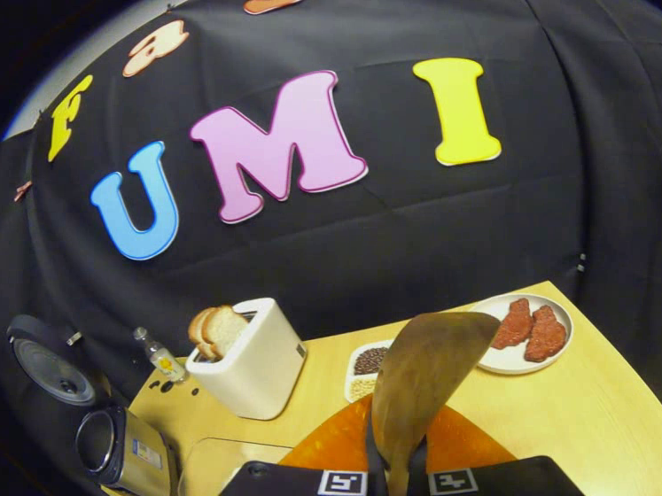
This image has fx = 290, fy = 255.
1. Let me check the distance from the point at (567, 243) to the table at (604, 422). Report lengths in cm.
63.1 cm
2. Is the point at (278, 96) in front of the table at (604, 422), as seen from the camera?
no
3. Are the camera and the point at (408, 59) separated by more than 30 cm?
yes
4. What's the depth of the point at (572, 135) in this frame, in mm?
497 mm
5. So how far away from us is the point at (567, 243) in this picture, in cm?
60.5 cm
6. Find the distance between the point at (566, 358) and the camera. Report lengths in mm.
291 mm
